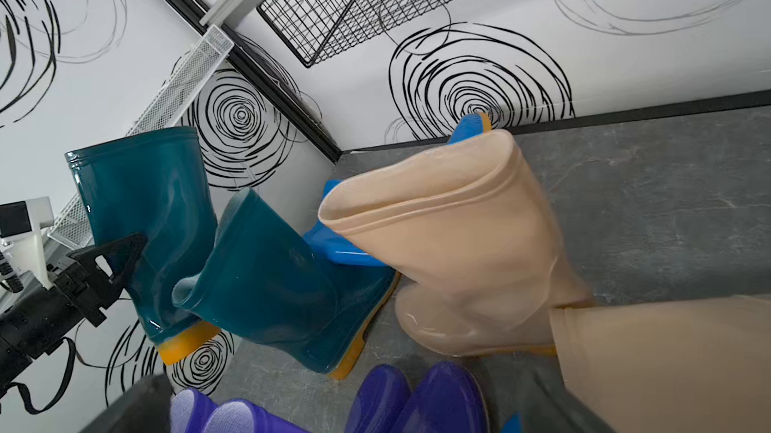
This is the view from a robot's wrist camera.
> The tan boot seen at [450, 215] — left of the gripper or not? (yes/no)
No.
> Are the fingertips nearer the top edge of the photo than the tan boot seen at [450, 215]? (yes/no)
No.
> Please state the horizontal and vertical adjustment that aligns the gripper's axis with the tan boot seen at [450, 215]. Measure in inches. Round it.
right 3 / down 2
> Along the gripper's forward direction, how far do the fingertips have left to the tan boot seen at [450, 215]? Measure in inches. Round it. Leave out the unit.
6
